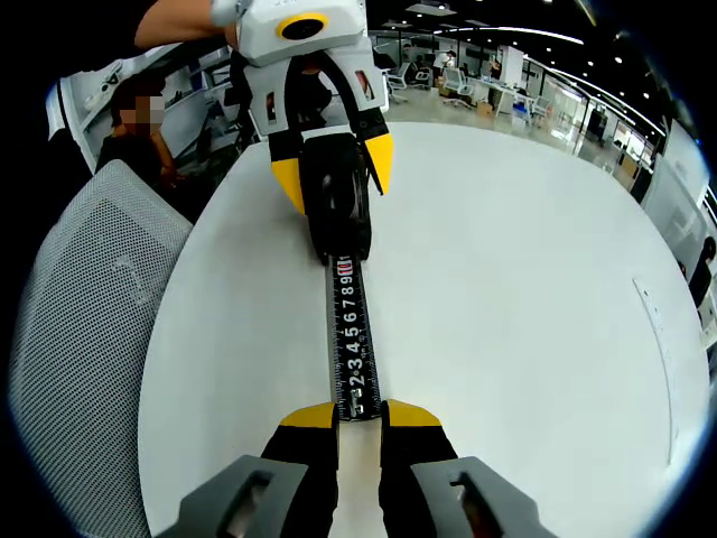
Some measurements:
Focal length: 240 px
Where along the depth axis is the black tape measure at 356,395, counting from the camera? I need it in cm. Measured from the camera, the black tape measure at 356,395 is 11.7 cm away.
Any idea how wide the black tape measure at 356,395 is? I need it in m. The breadth of the black tape measure at 356,395 is about 0.022 m.
